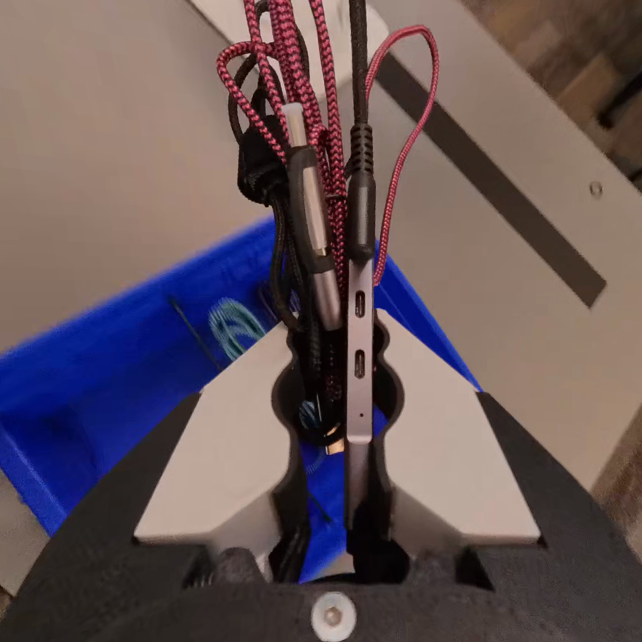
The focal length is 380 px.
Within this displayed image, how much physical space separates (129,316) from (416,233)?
0.296m

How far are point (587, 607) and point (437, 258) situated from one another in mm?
395

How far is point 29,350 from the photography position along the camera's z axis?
229 mm

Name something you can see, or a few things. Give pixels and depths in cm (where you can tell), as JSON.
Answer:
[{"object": "black cable", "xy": [357, 61]}, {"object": "grey table", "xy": [32, 95], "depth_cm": 37.8}, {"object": "thinner red braided cable", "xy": [435, 69]}, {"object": "grey metal plug", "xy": [322, 277], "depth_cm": 10.9}, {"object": "thin grey USB-C hub", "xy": [359, 370], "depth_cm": 11.1}, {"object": "light blue coiled cable", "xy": [233, 331]}]

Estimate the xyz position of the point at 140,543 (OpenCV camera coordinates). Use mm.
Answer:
(-29, 36, 60)

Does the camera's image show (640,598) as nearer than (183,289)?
Yes

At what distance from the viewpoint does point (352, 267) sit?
112 mm

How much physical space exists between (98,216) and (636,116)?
6.767ft

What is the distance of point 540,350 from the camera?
1.357 feet

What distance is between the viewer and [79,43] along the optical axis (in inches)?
15.77

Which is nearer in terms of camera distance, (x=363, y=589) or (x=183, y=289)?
(x=363, y=589)

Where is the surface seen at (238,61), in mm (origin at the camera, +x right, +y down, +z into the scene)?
(-84, -268, 430)

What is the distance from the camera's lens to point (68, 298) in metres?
0.337

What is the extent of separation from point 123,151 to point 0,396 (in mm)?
246

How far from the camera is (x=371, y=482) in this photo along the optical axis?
9.8 centimetres

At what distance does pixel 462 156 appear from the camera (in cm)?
45.9

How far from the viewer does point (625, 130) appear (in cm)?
154.2
